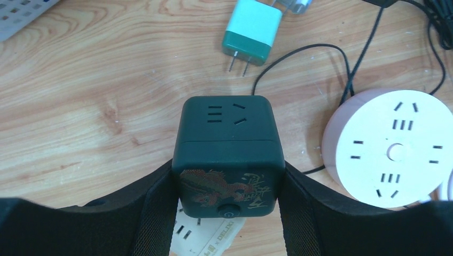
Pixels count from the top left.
Which is at less depth: the white power strip seen at column 203, row 236 or the black adapter seen at column 228, row 164? Answer: black adapter
Width of the black adapter seen at column 228, row 164 please. I need it in centimeters. Just the number. Answer: 5.1
How far into the scene is the socket seen at column 387, row 148, counting from the camera? I need it in centimeters. Just the number. Answer: 18.3
